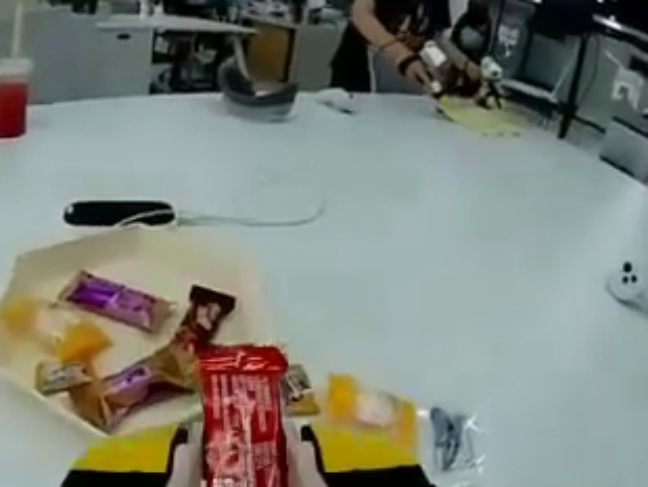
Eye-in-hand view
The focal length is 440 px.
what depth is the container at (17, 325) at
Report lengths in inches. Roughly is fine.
10 inches
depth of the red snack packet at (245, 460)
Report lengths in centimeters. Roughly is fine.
12 centimeters
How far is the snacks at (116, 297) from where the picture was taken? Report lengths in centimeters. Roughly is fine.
30 centimeters
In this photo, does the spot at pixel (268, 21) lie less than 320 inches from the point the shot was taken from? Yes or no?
yes
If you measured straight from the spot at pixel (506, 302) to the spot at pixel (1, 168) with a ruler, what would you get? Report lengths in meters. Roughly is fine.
0.66 meters
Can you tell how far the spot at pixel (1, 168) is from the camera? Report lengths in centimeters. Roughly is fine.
47 centimeters
